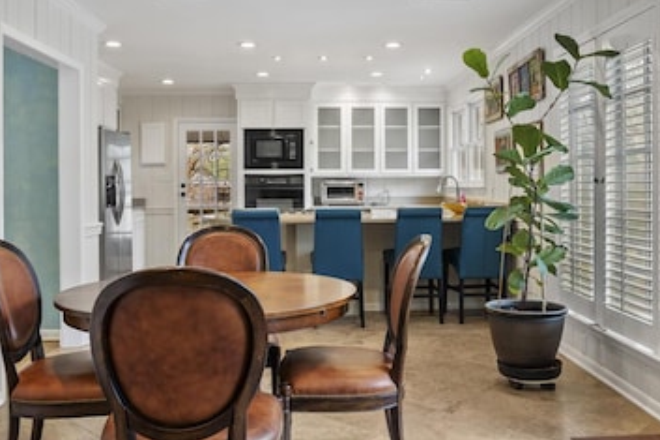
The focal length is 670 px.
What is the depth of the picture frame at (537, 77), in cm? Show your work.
Edges: (538, 47), (538, 100)
Real span ~ 38.8 cm
Span in pixels = 100 - 47 = 53 px
Distance from the camera = focal length * real span / span in pixels = 670 * 38.8 / 53 = 490.5 cm
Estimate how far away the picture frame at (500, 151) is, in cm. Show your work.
Edges: (503, 130), (502, 174)
Real span ~ 38.6 cm
Span in pixels = sqrt((503 - 502)**2 + (174 - 130)**2) = 44 px
Distance from the camera = focal length * real span / span in pixels = 670 * 38.6 / 44 = 587.8 cm
